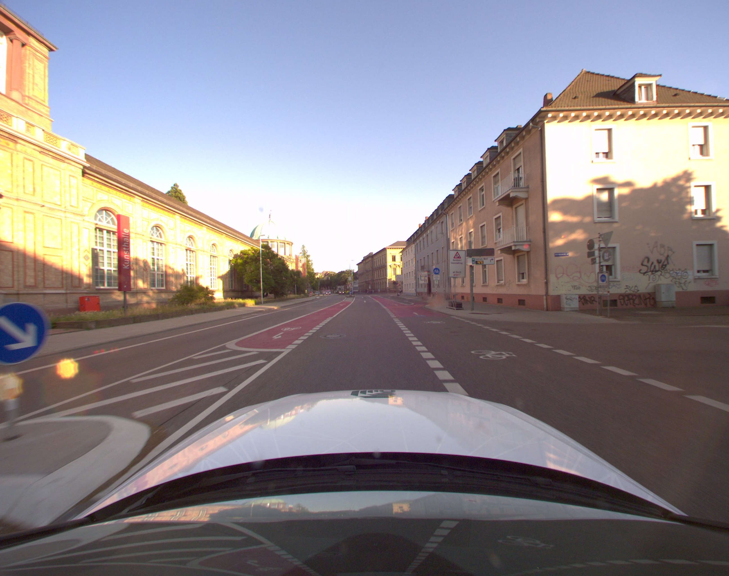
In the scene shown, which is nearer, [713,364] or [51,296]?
[713,364]

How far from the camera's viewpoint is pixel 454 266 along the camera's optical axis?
19.9m

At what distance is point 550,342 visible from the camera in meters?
7.37

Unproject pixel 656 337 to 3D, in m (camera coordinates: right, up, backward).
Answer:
(8.31, -1.48, -7.92)

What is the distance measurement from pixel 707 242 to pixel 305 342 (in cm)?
2297

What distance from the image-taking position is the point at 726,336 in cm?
801

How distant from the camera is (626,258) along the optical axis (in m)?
15.6

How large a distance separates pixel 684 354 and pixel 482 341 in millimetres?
4117

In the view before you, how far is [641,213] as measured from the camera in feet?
51.3

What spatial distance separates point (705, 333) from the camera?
27.9 feet

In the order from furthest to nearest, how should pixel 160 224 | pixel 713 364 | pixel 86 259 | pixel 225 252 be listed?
pixel 225 252 > pixel 160 224 > pixel 86 259 > pixel 713 364

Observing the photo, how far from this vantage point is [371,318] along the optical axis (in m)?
14.4

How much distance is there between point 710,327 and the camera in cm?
969

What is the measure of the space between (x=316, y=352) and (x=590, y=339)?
7630mm

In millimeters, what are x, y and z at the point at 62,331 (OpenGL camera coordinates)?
(-13312, -1920, -11831)

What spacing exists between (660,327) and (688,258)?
32.3ft

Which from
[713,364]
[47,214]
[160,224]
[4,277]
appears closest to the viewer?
[713,364]

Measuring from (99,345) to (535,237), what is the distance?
70.6 feet

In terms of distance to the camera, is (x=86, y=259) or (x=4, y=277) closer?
(x=4, y=277)

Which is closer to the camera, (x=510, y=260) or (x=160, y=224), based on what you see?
(x=510, y=260)

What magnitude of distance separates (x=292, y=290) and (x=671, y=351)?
6478 cm

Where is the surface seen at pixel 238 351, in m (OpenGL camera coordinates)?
(-3.39, -1.66, -7.08)

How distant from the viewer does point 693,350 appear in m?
6.46
